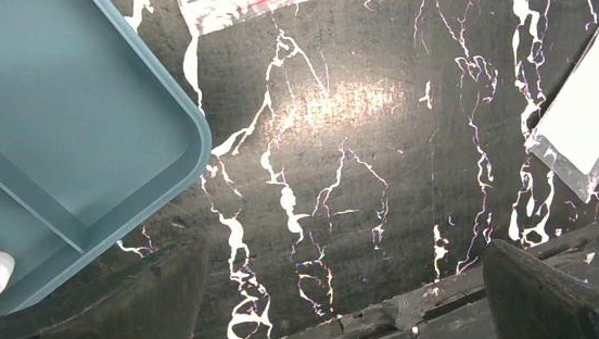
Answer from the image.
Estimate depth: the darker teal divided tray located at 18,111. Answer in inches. 8.4 inches
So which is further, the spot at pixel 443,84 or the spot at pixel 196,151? the spot at pixel 443,84
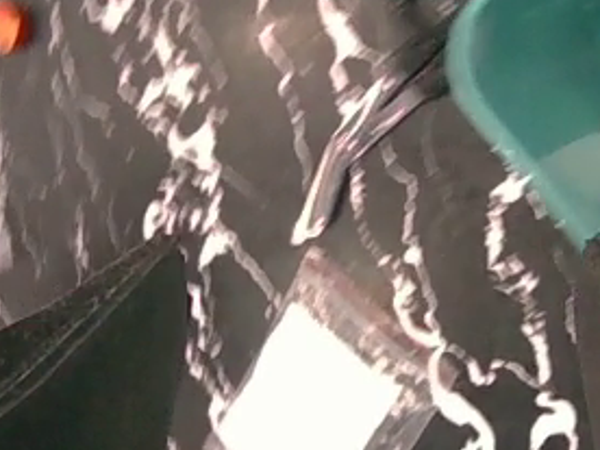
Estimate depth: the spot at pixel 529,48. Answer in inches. 10.9 inches
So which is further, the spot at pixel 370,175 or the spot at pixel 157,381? the spot at pixel 370,175
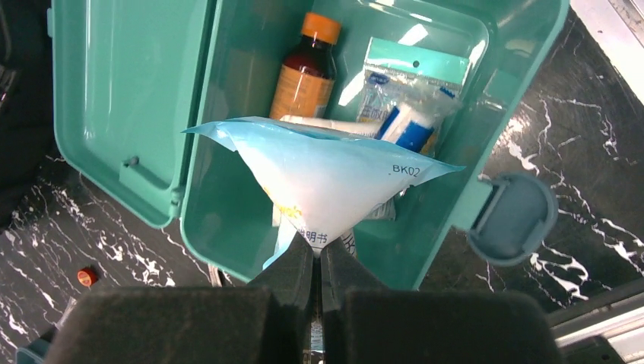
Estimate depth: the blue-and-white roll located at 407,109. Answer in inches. 8.7 inches
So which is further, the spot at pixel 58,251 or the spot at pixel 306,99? the spot at pixel 58,251
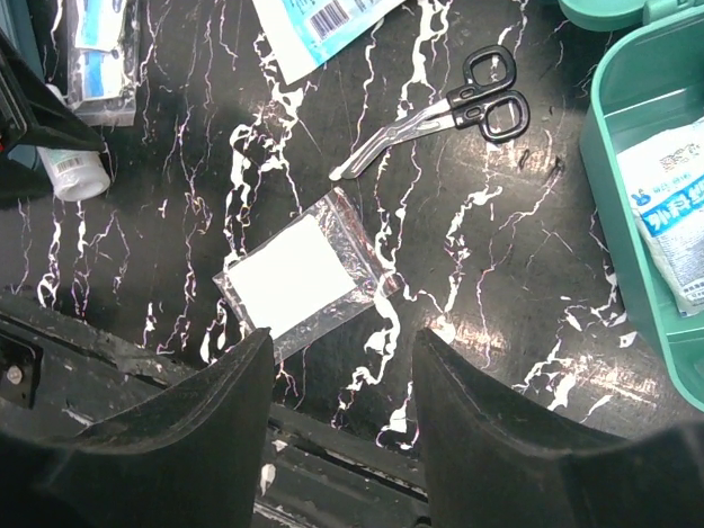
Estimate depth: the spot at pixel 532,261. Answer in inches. 12.8 inches
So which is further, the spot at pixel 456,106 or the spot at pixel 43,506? the spot at pixel 456,106
